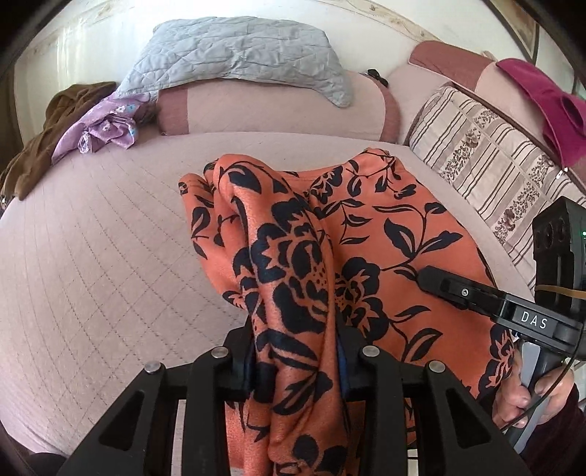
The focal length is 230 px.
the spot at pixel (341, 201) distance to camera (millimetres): 206
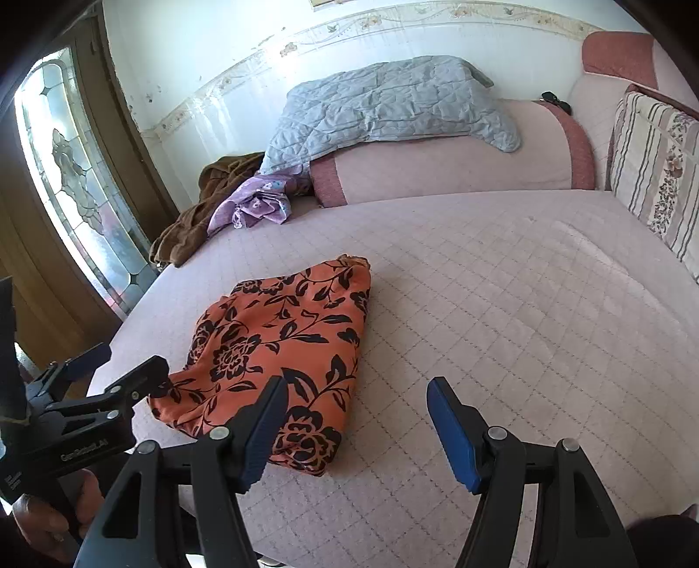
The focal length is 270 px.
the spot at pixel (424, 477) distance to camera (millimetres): 194
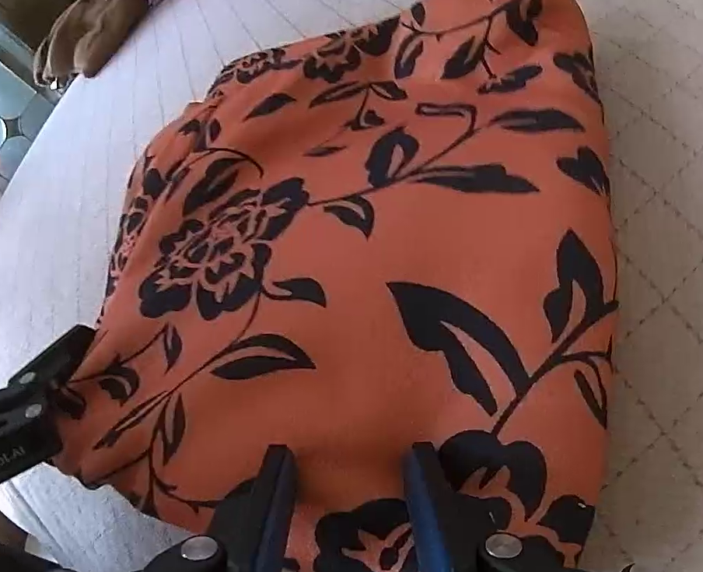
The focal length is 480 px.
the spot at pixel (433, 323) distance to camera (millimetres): 132
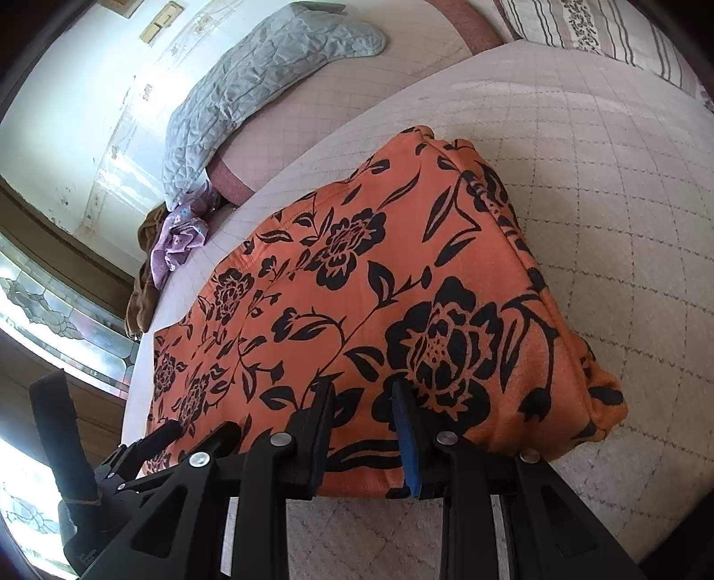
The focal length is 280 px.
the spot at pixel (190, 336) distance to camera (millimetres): 302
